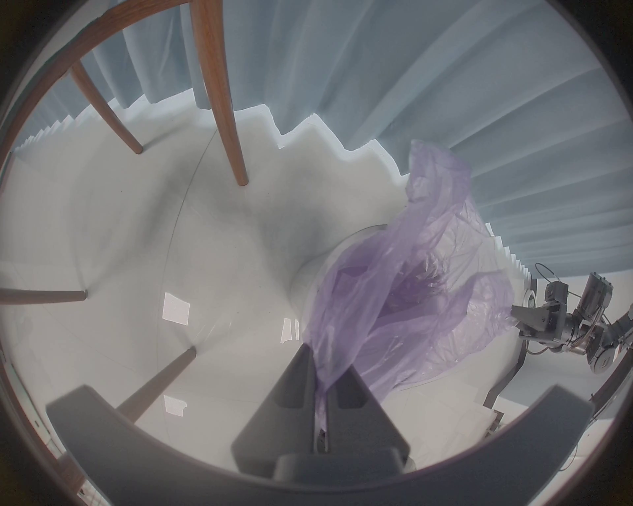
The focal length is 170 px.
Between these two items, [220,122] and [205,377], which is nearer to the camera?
[220,122]

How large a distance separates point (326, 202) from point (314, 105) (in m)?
0.267

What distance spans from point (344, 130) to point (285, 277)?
0.404 meters

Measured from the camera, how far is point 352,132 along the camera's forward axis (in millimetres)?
373

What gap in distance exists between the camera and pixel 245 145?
377 millimetres

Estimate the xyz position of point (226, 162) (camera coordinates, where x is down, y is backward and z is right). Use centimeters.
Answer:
(-22.6, -36.1, -22.4)

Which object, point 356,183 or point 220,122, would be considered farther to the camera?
point 356,183

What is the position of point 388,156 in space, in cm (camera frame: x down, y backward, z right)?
(-31.0, -47.5, 23.0)

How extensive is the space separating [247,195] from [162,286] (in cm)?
29.1

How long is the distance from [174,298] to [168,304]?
0.021 meters

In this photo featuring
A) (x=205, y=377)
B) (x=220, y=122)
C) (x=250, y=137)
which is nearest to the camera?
(x=220, y=122)

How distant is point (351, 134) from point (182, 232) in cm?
47.3

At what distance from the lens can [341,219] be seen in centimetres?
44.3

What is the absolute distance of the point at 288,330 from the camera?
14.75 inches

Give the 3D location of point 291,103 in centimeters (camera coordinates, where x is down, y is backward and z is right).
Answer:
(-31.9, -28.6, -5.4)

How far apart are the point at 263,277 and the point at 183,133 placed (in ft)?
1.489

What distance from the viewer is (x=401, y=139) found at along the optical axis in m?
0.397

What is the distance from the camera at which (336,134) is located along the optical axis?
41.3 cm

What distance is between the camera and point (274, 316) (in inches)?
14.48

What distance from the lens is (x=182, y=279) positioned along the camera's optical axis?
1.032ft

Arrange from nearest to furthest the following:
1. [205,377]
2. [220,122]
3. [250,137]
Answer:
[220,122], [205,377], [250,137]

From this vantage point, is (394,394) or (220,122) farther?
(394,394)

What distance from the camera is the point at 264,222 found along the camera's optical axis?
38.1 cm
